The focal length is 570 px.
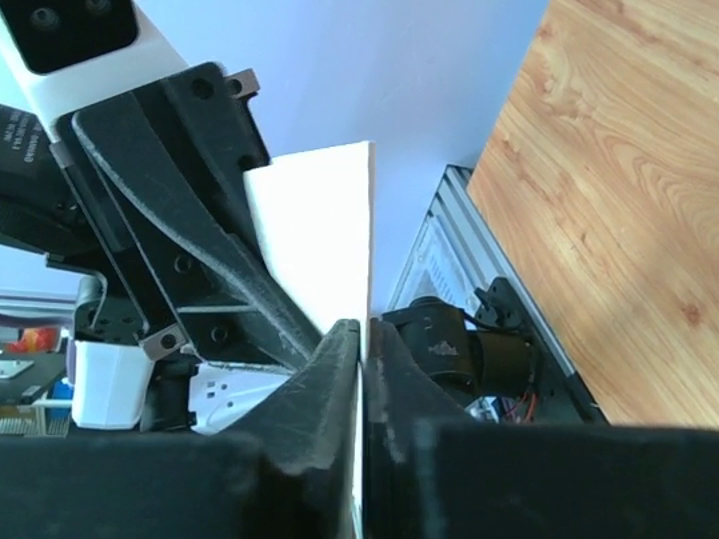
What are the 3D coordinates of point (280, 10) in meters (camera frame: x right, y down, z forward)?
(-0.083, -0.274, 0.598)

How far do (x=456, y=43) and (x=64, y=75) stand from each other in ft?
1.787

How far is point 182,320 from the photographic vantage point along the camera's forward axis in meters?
0.209

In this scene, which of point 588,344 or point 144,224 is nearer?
point 144,224

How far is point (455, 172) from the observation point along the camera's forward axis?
752 mm

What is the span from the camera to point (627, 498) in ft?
0.104

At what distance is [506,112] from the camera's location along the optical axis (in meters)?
0.645

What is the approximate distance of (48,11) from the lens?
0.589ft

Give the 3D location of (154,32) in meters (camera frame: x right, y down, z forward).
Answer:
(-0.076, -0.088, 0.210)

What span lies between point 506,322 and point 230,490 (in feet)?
1.897

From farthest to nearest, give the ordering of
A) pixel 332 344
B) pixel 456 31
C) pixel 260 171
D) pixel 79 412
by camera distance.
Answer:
pixel 456 31 → pixel 79 412 → pixel 260 171 → pixel 332 344

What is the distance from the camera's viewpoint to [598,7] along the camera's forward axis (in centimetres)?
51.1

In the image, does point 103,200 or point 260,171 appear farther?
point 103,200

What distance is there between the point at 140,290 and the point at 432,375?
0.997 ft

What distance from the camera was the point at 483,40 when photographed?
65.6cm

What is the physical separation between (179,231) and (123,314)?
0.183 meters

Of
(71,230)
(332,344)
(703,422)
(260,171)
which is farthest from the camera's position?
(703,422)

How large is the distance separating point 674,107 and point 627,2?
0.393ft

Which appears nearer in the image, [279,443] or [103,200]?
[279,443]

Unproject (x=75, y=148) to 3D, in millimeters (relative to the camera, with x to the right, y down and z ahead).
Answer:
(-96, -41, 193)

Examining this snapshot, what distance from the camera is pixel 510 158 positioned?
62.9 cm

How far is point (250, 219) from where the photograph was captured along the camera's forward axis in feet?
0.601

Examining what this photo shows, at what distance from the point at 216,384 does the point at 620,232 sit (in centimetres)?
37.9
